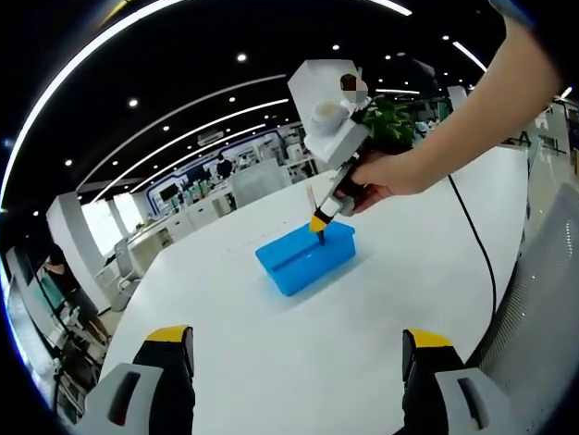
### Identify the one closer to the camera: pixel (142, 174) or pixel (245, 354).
Pixel (245, 354).

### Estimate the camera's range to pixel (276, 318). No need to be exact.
About 27 cm.

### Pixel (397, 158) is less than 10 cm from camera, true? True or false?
False.

